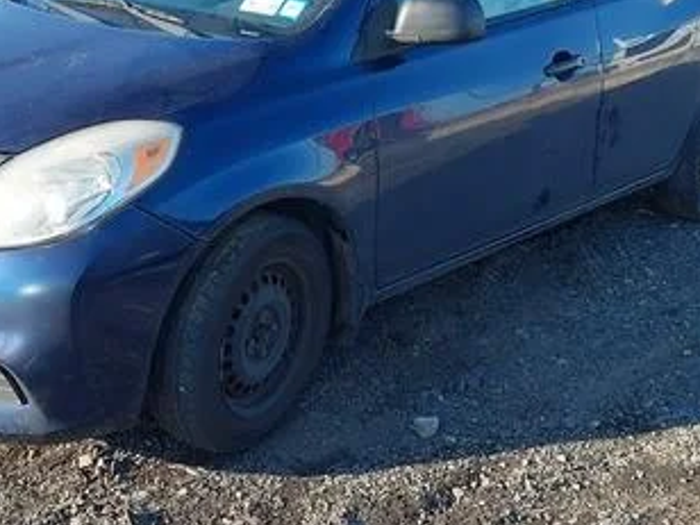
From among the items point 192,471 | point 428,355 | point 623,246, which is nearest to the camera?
point 192,471

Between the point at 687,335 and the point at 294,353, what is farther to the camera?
the point at 687,335

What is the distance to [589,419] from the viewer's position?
3.82m

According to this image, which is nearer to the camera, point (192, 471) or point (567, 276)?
point (192, 471)

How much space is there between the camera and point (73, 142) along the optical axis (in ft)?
9.77

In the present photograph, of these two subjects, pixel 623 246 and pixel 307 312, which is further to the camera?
pixel 623 246

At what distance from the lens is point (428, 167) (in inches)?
148

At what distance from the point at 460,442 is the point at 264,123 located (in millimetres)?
1144

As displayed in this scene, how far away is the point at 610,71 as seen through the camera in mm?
4435

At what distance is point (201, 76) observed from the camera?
10.7 feet

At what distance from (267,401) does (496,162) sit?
116 cm

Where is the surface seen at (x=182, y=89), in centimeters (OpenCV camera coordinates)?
(-45, -47, 318)

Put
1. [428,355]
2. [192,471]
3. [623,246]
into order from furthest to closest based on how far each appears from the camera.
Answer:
[623,246] → [428,355] → [192,471]

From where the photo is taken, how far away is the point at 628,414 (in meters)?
3.87

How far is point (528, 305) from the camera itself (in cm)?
457

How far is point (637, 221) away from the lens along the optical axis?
5462 millimetres

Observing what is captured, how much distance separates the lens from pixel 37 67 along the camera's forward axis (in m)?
3.32

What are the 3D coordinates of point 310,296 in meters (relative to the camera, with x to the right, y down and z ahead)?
(-0.12, 0.10, 3.52)

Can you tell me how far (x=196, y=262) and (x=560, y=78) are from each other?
1.71 meters

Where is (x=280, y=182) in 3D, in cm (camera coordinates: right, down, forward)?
(-19, -22, 323)

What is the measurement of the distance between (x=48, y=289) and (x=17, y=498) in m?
0.66

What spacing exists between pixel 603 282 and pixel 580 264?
0.16 meters

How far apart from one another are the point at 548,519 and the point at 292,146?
4.02 ft
